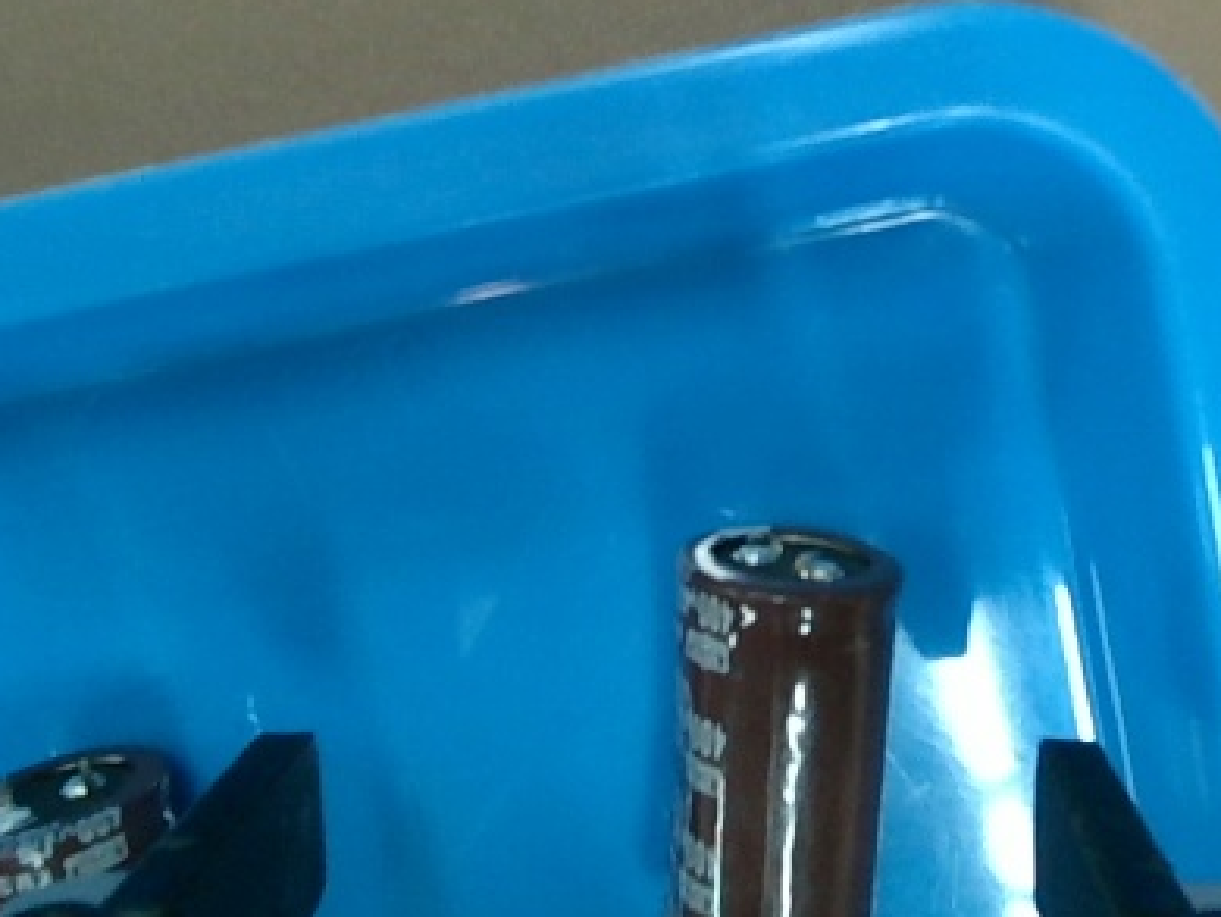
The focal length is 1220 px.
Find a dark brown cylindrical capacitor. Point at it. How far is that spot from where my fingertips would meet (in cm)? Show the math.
Where the fingertips would meet: pixel (678, 803), depth ~ 16.4 cm
Dark brown cylindrical capacitor: pixel (784, 611), depth ~ 14.7 cm
Forward = object depth - fingertip depth = 14.7 - 16.4 = -1.7 cm
Right of the fingertips ~ 1.4 cm
Down from the fingertips ~ -3.0 cm
Distance = sqrt(forward**2 + right**2 + down**2) = sqrt((-1.7)**2 + 1.4**2 + (-3.0)**2) = 3.7 cm
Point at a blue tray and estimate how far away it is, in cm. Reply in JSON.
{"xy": [330, 433], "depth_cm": 17.4}
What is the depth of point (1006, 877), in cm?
18.5
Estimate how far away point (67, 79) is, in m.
0.170
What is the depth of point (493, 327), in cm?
17.3
